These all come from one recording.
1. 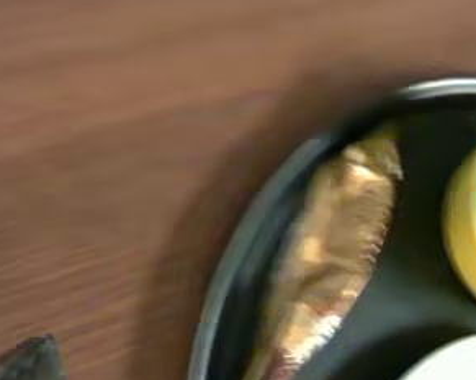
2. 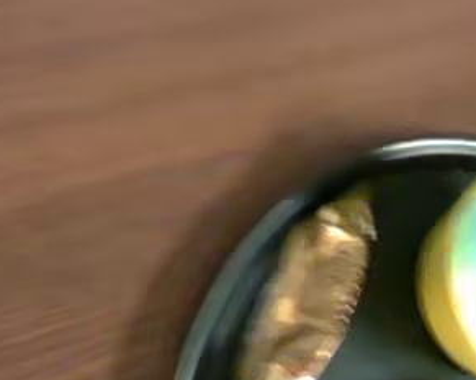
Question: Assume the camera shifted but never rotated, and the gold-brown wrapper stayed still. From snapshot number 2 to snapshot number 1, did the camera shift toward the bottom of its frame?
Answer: Yes.

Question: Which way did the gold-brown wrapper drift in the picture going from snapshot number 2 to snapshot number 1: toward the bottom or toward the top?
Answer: Toward the top.

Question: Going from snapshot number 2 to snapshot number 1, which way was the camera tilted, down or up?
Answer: Down.

